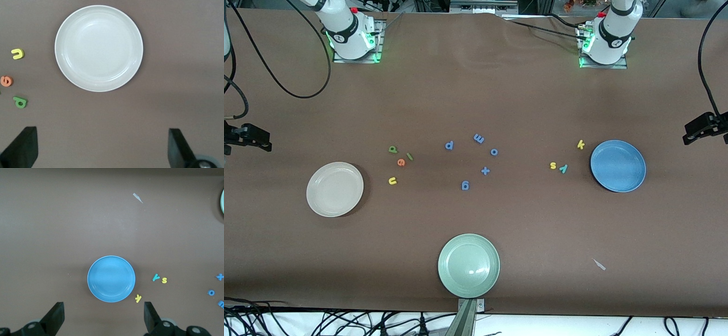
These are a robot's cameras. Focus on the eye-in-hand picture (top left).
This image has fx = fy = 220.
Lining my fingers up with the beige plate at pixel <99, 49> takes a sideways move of 3.3 cm left.
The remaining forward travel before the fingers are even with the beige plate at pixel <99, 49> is 36.4 cm.
